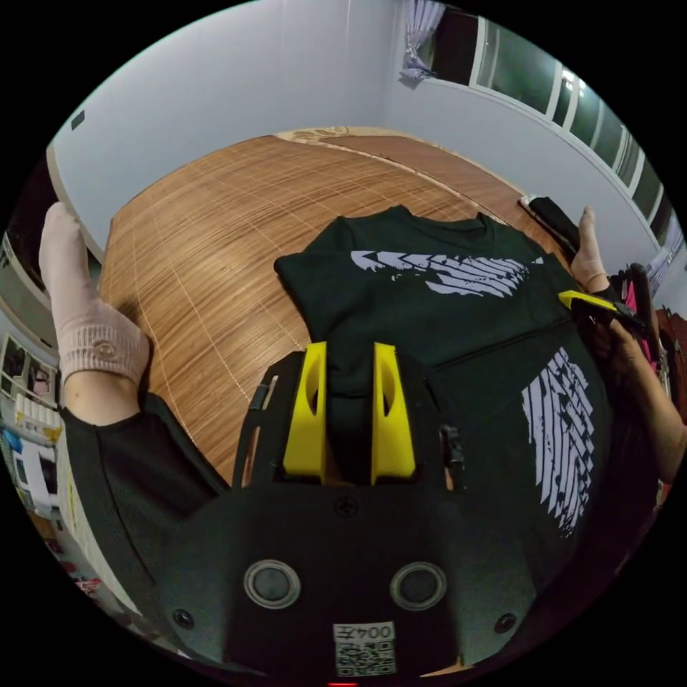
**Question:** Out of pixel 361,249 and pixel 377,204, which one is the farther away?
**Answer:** pixel 377,204

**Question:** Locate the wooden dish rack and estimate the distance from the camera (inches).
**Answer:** Not in the image

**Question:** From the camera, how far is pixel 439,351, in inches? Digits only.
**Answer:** 8.5

